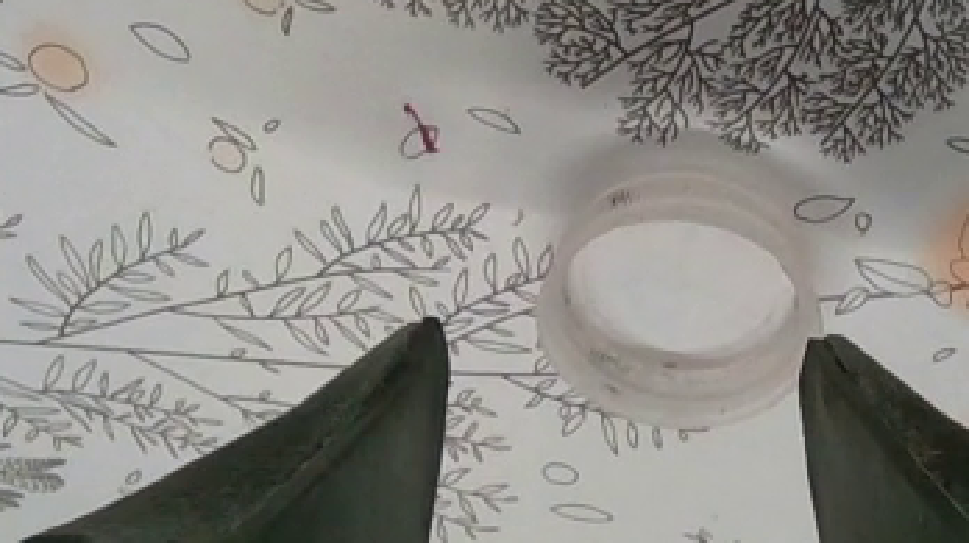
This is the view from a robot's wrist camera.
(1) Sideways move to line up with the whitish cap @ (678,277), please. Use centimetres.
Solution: right by 0.8
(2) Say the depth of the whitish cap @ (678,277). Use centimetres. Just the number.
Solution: 17.0
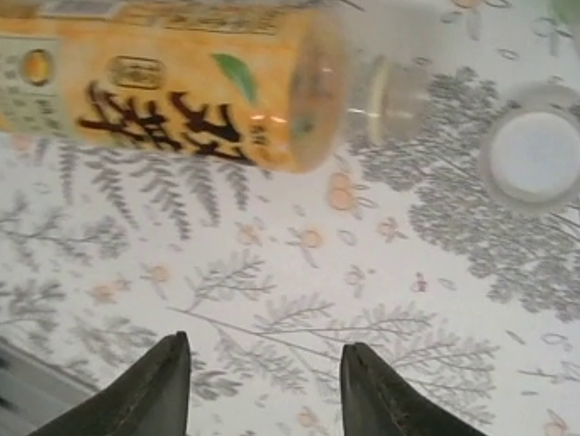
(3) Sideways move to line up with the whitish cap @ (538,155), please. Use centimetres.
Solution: right by 10.5
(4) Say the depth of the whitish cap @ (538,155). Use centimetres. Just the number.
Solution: 25.9
